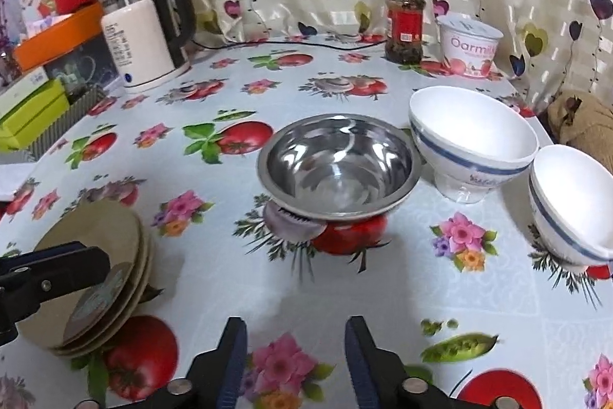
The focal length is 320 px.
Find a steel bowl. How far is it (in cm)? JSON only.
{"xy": [337, 170], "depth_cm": 28.0}
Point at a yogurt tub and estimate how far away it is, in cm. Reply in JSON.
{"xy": [471, 47], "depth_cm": 35.4}
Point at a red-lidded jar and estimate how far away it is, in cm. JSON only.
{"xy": [404, 26], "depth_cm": 38.2}
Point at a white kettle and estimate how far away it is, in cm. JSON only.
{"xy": [145, 44], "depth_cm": 43.9}
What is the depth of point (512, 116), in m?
0.212
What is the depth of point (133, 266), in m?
0.213
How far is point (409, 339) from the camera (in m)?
0.183
